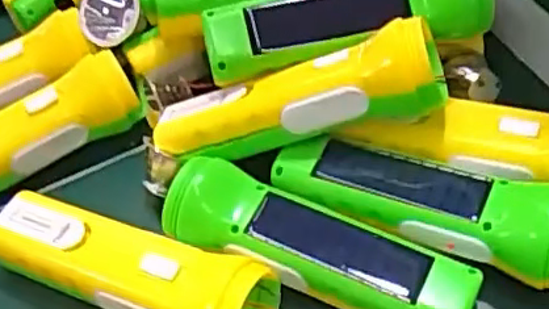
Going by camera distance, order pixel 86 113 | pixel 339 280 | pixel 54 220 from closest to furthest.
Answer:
pixel 339 280
pixel 54 220
pixel 86 113

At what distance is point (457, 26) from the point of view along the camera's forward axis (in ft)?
1.45

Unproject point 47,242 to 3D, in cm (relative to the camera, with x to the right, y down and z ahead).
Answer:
(-12.2, 4.7, 41.3)

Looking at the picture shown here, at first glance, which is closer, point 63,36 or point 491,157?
point 491,157

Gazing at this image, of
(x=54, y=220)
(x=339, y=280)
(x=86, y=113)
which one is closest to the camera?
(x=339, y=280)

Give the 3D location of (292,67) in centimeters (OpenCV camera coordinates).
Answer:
(1.0, -4.9, 42.9)

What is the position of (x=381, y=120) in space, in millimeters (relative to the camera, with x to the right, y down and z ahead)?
(59, -19, 423)

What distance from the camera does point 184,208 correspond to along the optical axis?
0.41m

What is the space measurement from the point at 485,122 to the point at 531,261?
3.21 inches

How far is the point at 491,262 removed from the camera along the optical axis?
1.251 ft

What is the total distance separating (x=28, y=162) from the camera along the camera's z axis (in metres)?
0.46

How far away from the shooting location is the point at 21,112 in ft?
1.55

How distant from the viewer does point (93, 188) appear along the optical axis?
470 millimetres

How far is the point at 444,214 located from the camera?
0.39 metres

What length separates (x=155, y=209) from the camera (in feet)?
1.50

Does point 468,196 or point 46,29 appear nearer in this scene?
point 468,196

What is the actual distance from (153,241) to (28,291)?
91 millimetres

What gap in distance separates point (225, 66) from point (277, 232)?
0.318 ft

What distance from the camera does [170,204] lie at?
416 millimetres

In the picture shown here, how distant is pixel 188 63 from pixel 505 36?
223mm

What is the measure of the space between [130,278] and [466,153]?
0.19 m
